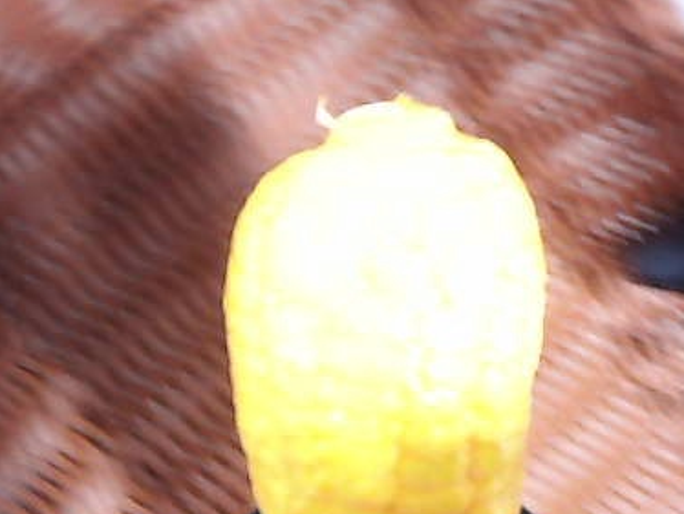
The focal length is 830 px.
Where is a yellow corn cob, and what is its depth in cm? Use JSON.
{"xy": [386, 271], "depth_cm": 11.2}
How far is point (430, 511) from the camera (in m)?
0.122
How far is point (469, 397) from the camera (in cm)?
11.6
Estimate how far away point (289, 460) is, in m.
0.122
